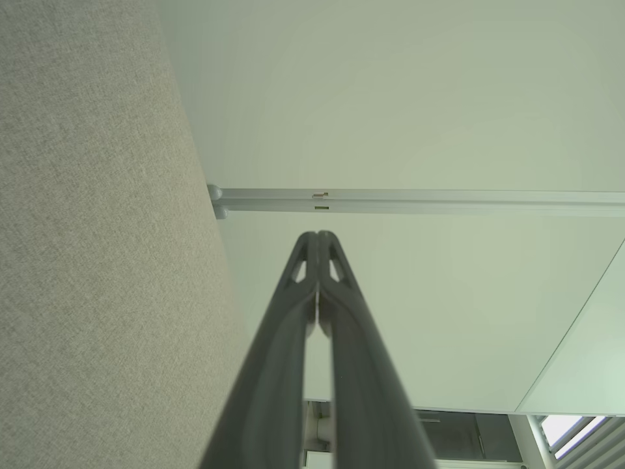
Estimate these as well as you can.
[request] Need to know if the spot at pixel (x=624, y=139) is further from the camera than the spot at pixel (x=549, y=277).
[reply] No
[request] Need to know if the spot at pixel (x=595, y=368) is further from the camera than the spot at pixel (x=584, y=236).
[reply] Yes
[request] Need to know if the spot at pixel (x=558, y=98) is further from the camera than the spot at pixel (x=622, y=184).
[reply] No
[request] What's the depth to the spot at pixel (x=224, y=131)? Measure in cm. Tell me briefly.
[reply] 63.9 centimeters or so.
